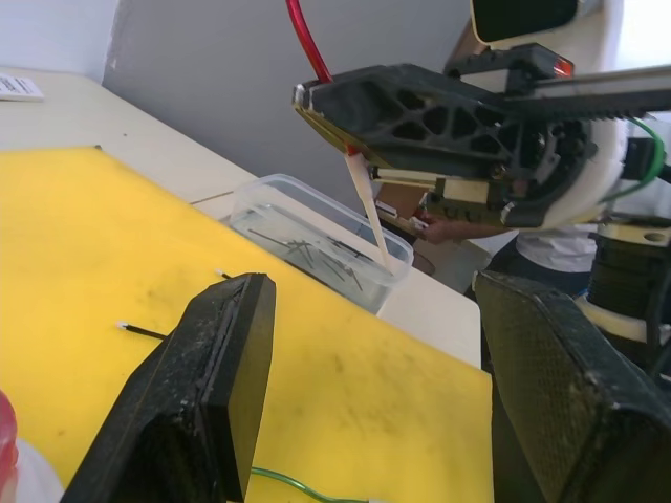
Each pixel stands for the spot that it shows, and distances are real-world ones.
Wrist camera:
the point at column 556, row 50 / the point at column 204, row 234 distance: 34.4 centimetres
est. distance the point at column 611, row 58 to the point at column 341, row 348: 27.4 centimetres
depth to the point at column 611, row 58: 13.6 centimetres
the point at column 299, row 403 vs the point at column 204, row 234 farther: the point at column 204, row 234
the point at column 338, row 255 farther than the point at column 556, row 50 by: 31.6 centimetres
the point at column 341, row 348 camera distance: 35.0 centimetres
true distance the point at column 503, row 40 to the point at column 299, row 403: 23.6 centimetres
